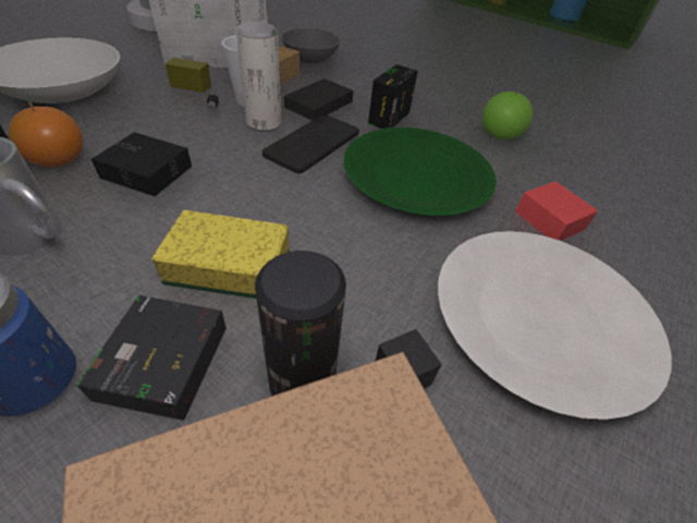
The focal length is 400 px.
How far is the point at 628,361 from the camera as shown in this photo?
35.5cm

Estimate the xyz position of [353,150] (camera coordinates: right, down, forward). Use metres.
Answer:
(0.007, -0.152, 0.546)

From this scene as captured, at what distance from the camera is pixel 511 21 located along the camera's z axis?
3.620 ft

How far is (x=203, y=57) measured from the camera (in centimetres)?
72.0

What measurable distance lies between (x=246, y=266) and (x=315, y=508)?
22.0cm

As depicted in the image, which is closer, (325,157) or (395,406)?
(395,406)

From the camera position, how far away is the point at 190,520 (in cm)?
17.8

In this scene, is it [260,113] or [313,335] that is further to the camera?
[260,113]

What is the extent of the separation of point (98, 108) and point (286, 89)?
0.296 m

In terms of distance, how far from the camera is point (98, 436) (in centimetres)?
28.7

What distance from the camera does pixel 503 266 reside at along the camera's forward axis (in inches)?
16.92

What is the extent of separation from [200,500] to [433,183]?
447mm

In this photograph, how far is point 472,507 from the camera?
190 millimetres

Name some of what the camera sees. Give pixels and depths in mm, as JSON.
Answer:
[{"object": "box", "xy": [392, 96], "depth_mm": 584}, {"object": "sponge", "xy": [218, 253], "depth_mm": 367}, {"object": "can", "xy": [260, 74], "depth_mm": 530}, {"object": "bowl", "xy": [312, 41], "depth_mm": 822}]

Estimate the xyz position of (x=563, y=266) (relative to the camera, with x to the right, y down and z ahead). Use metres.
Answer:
(0.234, 0.005, 0.431)

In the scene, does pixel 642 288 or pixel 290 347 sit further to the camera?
pixel 642 288

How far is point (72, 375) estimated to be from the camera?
0.308 metres

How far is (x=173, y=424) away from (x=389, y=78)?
1.728 ft
